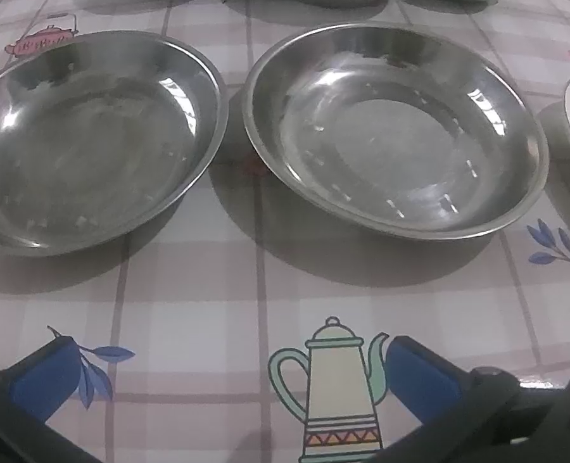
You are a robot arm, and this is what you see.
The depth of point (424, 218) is 27.3 centimetres.
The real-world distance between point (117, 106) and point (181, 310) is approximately 16.4 centimetres.
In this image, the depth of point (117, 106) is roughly 31.1 centimetres.
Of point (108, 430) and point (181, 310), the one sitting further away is point (181, 310).
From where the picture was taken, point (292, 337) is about 22.9 centimetres away.
